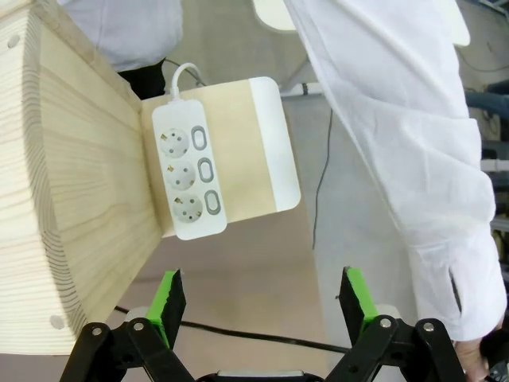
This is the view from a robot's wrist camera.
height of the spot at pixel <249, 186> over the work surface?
2.1 inches

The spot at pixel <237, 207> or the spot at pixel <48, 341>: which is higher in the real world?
The spot at pixel <48, 341>

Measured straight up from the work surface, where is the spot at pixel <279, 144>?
2.1 inches

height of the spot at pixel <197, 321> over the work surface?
0.0 inches

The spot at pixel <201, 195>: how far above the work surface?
3.7 inches

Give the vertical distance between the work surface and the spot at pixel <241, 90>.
2.1 inches

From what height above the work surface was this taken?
18.0 inches

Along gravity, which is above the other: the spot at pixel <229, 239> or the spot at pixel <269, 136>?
The spot at pixel <269, 136>

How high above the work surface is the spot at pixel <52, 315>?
13.5 inches

